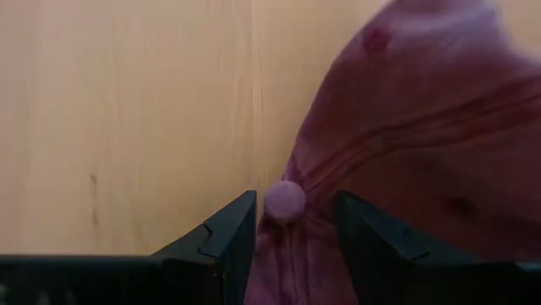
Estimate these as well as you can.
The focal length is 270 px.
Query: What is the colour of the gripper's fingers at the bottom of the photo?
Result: The gripper's fingers are black.
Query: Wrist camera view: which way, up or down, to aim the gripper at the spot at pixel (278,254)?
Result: down
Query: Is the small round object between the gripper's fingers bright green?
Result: No, it is pinkish.
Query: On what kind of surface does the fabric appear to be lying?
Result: A light, wood-like surface
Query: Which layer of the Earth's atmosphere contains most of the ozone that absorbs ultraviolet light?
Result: The stratosphere contains most of the ozone that absorbs ultraviolet light.
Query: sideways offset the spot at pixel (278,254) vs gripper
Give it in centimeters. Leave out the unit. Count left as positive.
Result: 0.8
